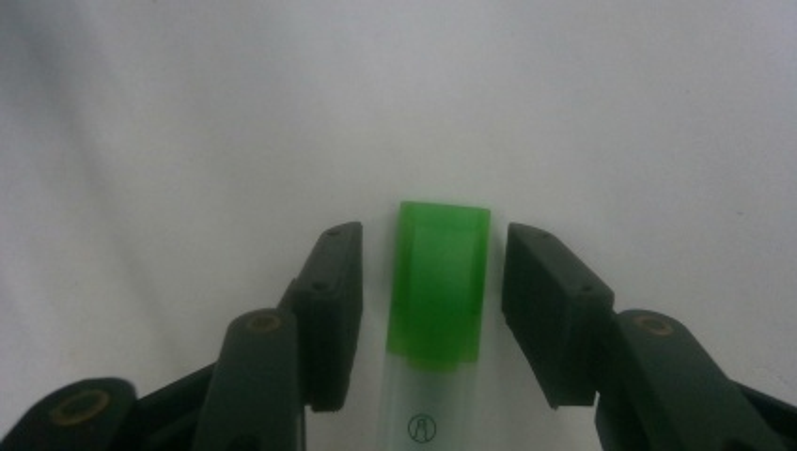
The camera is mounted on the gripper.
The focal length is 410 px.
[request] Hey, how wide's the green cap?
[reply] Roughly 2.3 cm.
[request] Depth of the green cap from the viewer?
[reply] Roughly 10.5 cm.
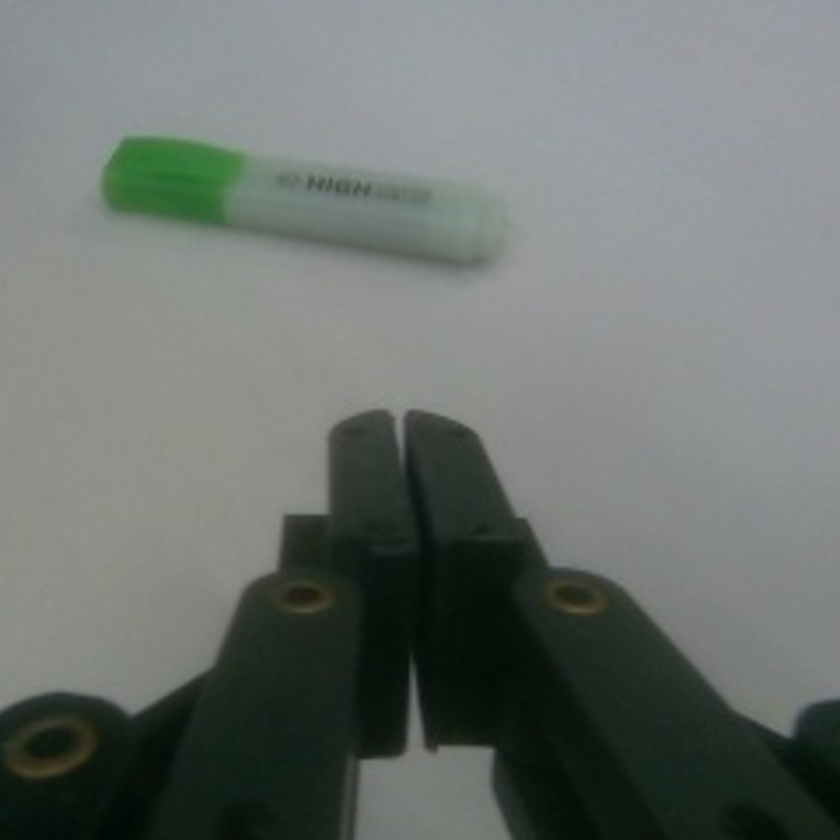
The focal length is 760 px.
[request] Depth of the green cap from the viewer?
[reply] Roughly 23.0 cm.
